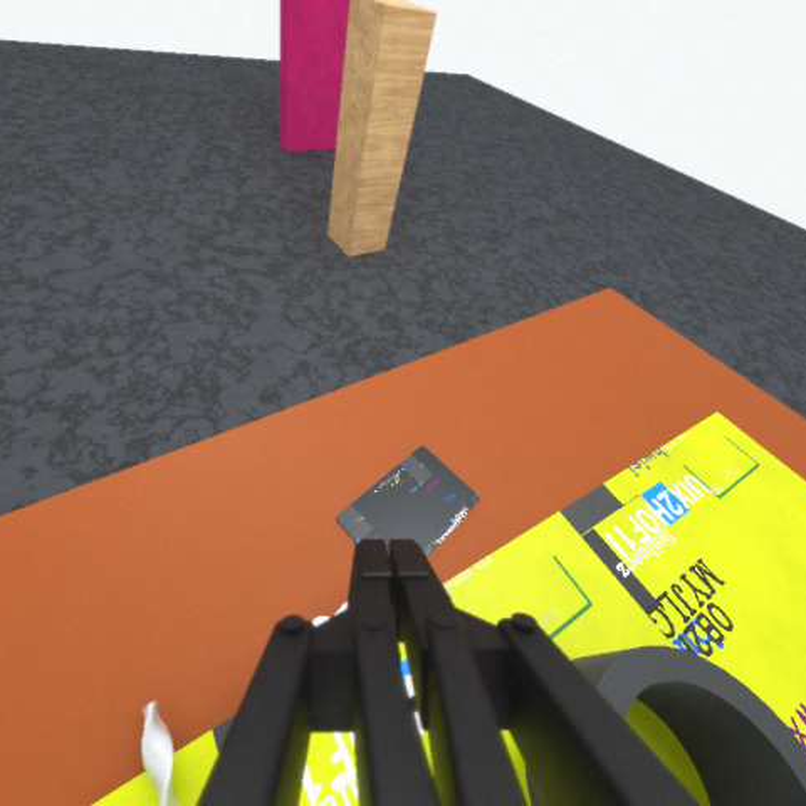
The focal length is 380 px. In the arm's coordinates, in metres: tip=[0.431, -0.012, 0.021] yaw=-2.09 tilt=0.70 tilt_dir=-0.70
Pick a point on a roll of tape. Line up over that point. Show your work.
Roll of tape: at (711, 727)
Where the gripper would land if it went straight down: (344, 623)
Gap right in the picture ~ 0.164 m
Gap up in the picture ~ -0.042 m
Picture right, in the arm's axes = (cos(yaw), sin(yaw)) = (cos(-2.09), sin(-2.09)) = (-0.496, -0.868)
Picture up, in the arm's axes = (-sin(yaw), cos(yaw)) = (0.868, -0.496)
Move = gap right * picture right + gap up * picture up = 0.164 * (-0.496, -0.868) + (-0.042) * (0.868, -0.496) = (-0.118, -0.122) m
New position = tip + move = (0.431, -0.012) + (-0.118, -0.122) = (0.313, -0.134) m
Distance to move = sqrt((-0.118)**2 + (-0.122)**2) = 0.170 m
Lined up to begin with (within 0.02 m)? 0.170 >= 0.02, so no
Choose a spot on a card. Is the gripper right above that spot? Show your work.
Card: at (410, 504)
Where the gripper would land if it went straight down: (344, 623)
Gap right in the picture ~ 0.041 m
Gap up in the picture ~ 0.069 m
Picture right, in the arm's axes = (cos(yaw), sin(yaw)) = (cos(-2.09), sin(-2.09)) = (-0.496, -0.868)
Picture up, in the arm's axes = (-sin(yaw), cos(yaw)) = (0.868, -0.496)
Move = gap right * picture right + gap up * picture up = 0.041 * (-0.496, -0.868) + 0.069 * (0.868, -0.496) = (0.040, -0.070) m
New position = tip + move = (0.431, -0.012) + (0.040, -0.070) = (0.471, -0.082) m
Distance to move = sqrt(0.040**2 + (-0.070)**2) = 0.081 m
Lined up (within 0.02 m)? 0.081 >= 0.02, so no
